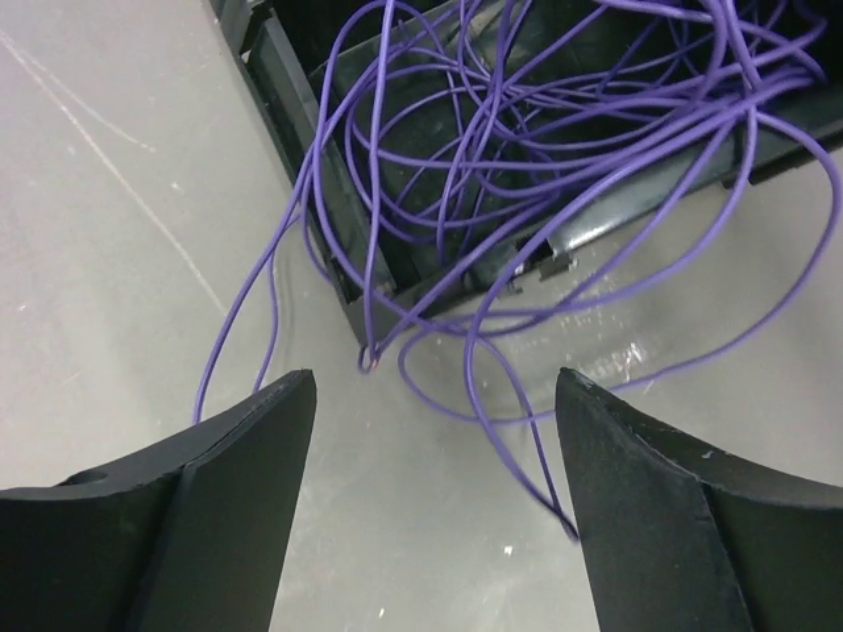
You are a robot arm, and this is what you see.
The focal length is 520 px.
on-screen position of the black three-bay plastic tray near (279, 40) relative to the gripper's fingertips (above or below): Above
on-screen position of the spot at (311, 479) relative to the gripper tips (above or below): Below
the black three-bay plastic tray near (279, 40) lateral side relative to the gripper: Left
